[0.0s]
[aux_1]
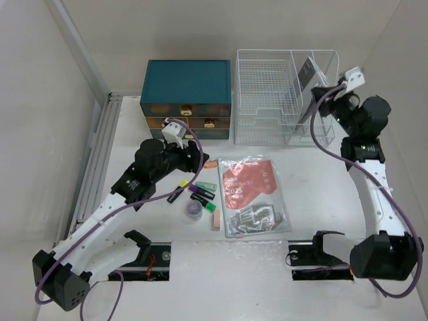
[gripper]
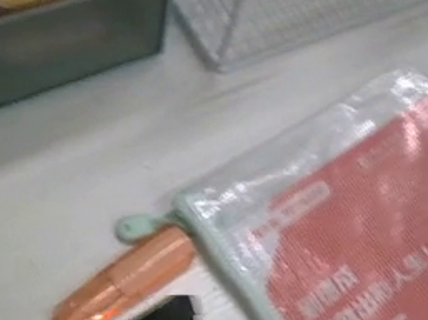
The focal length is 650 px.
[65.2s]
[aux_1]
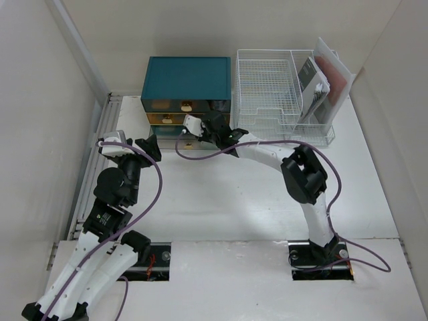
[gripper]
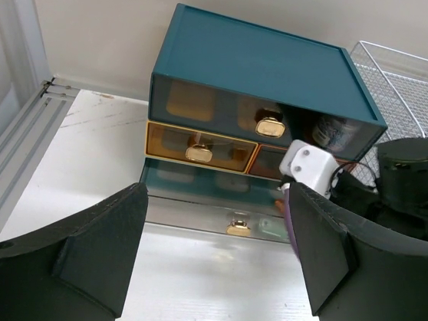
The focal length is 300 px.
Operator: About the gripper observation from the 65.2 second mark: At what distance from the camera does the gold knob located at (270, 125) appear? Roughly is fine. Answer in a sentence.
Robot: It's 16 inches away.
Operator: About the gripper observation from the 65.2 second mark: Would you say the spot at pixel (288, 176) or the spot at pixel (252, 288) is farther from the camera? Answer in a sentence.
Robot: The spot at pixel (252, 288) is farther.
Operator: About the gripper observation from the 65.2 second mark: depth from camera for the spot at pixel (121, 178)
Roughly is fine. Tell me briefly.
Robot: Approximately 21 inches.
